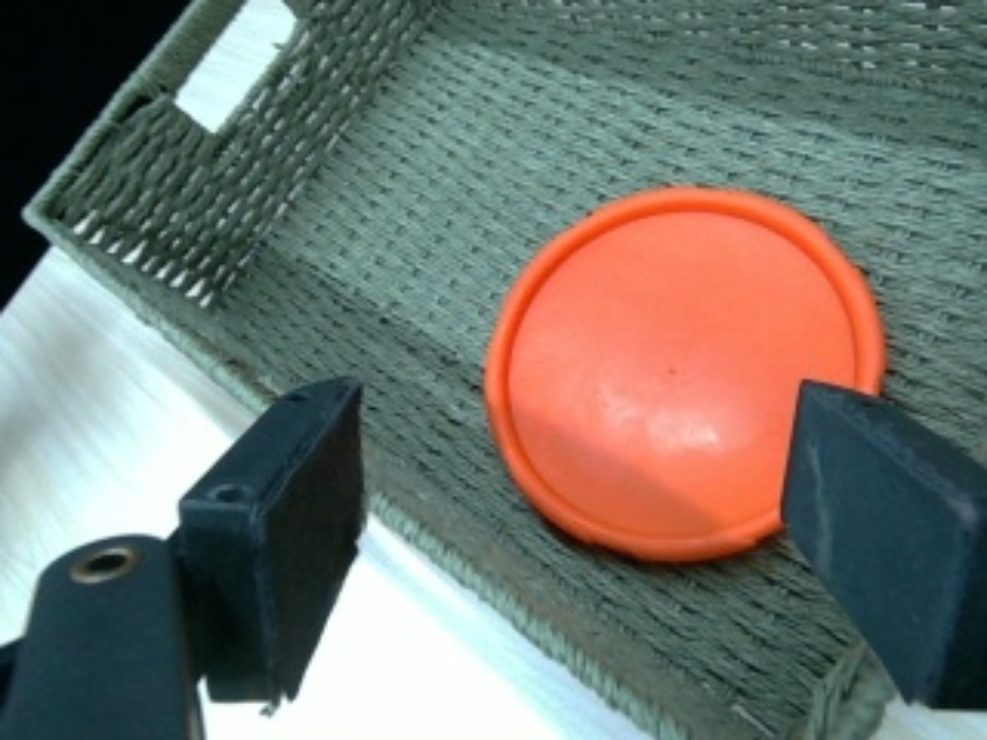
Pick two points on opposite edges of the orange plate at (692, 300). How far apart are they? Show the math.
Real size ~ 14.9 cm
Edge pixels: (562, 525), (787, 208)
Size in pixels = sqrt((787 - 562)**2 + (525 - 208)**2) = 389 px
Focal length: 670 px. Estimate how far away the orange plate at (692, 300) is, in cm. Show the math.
Distance from the camera = focal length * real size / size in pixels = 670 * 14.9 / 389 = 25.7 cm
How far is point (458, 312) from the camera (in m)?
0.34
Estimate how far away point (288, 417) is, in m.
0.09
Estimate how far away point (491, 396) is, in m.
0.28
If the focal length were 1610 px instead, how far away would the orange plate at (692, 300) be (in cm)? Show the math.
Distance from the camera = focal length * real size / size in pixels = 1610 * 14.9 / 389 = 61.7 cm
